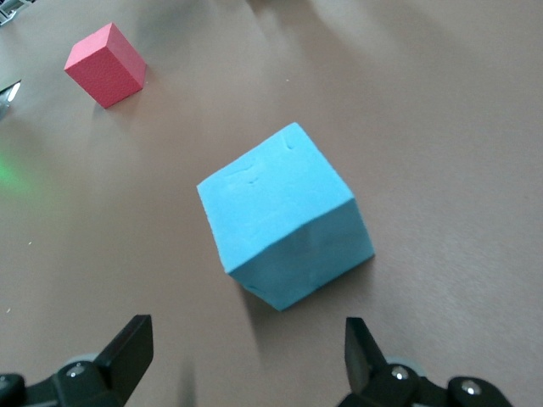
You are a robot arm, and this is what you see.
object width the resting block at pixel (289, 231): 6.2 cm.
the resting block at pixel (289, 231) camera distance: 13.6 cm.
